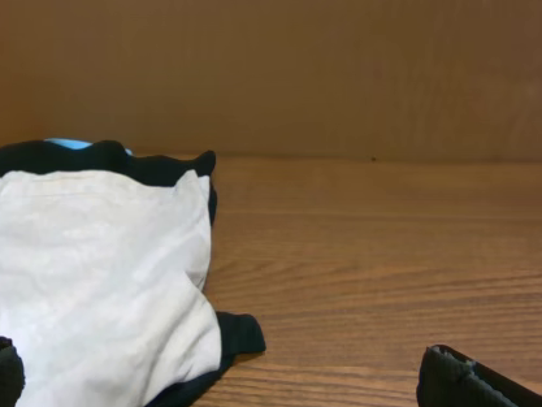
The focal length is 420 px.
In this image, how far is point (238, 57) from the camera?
54.2cm

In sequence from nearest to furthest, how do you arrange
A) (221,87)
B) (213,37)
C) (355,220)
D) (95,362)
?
(95,362) < (355,220) < (213,37) < (221,87)

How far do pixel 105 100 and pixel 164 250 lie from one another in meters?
0.33

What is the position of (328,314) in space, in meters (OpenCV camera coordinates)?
(0.045, 0.090, 0.349)

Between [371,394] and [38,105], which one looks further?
[38,105]

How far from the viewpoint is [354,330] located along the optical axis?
1.100 ft

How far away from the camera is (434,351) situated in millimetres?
95

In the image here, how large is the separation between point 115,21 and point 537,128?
0.58 meters

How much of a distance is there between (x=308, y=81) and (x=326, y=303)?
12.53 inches

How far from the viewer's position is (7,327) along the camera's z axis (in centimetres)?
25.3

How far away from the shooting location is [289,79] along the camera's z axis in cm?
56.2

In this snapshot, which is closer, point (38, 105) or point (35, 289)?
point (35, 289)

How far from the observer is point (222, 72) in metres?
0.55

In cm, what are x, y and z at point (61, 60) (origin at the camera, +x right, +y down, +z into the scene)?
(-27.7, -19.0, 53.1)

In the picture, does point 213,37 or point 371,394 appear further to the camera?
point 213,37

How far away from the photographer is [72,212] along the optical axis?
407 mm

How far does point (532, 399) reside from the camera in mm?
72

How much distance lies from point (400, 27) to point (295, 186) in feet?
0.75

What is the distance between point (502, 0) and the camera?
523 mm

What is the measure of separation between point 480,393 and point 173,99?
55.0 cm

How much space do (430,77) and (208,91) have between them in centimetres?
28.7

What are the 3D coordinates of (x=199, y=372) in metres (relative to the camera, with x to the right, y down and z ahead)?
(-0.047, 0.110, 0.270)

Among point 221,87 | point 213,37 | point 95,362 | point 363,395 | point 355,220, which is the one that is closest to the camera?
point 95,362
